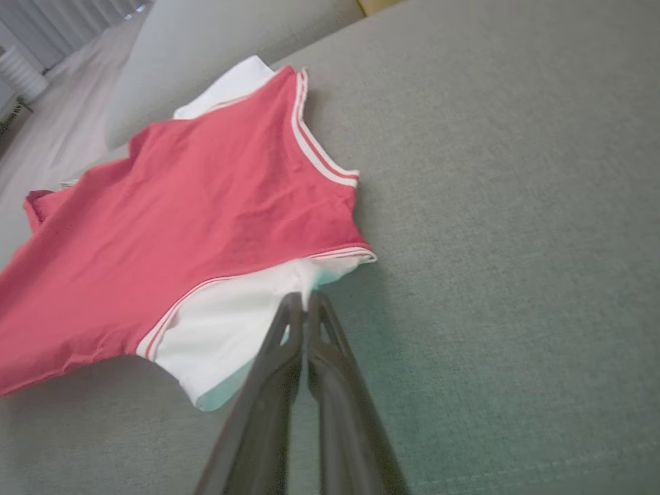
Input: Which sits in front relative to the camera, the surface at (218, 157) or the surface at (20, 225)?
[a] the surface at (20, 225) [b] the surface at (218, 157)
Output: [b]
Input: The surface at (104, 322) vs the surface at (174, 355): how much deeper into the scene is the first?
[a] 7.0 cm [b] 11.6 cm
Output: [a]
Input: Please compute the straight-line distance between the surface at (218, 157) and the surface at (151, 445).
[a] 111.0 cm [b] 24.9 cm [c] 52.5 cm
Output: [b]
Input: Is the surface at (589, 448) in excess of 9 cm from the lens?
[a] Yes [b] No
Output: [a]
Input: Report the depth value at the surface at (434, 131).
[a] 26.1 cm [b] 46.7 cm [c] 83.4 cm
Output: [a]
